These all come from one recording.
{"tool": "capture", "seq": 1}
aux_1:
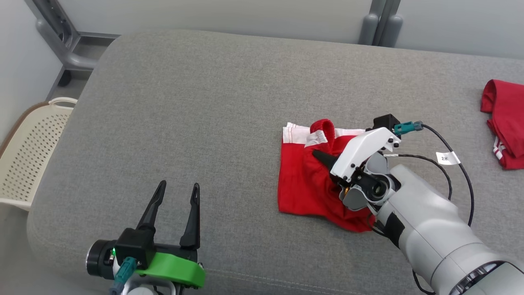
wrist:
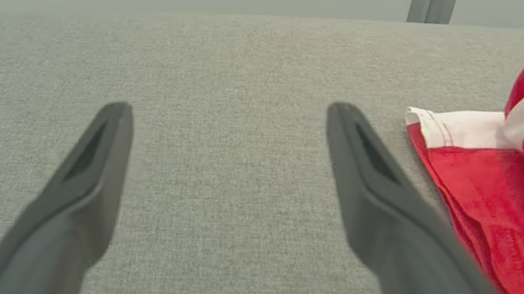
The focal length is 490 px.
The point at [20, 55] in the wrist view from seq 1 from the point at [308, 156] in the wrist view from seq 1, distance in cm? 26.6
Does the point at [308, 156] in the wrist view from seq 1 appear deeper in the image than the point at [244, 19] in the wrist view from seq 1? nope
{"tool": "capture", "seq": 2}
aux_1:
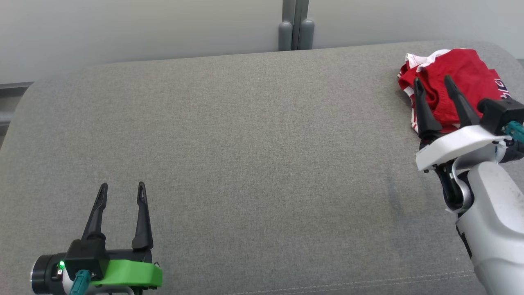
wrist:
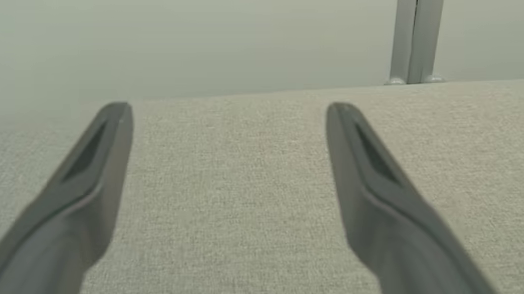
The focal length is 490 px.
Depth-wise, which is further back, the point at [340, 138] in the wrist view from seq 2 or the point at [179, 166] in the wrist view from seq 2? point at [179, 166] in the wrist view from seq 2
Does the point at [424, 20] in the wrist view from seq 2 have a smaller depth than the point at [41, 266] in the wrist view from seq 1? nope
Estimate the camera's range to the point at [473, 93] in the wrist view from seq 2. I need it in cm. 49.9
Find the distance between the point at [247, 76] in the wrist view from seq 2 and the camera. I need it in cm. 80.4
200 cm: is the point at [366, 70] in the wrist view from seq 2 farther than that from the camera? nope
